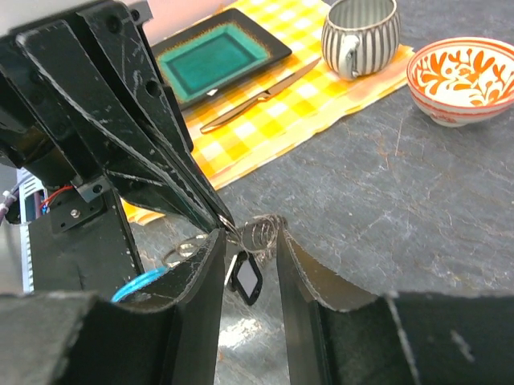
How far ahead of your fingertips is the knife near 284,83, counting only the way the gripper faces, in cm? Roughly 34 cm.
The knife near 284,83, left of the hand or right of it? Pretty sure it's right.
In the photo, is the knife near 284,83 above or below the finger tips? The knife near 284,83 appears above the finger tips in the photo.
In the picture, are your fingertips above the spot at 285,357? Yes.
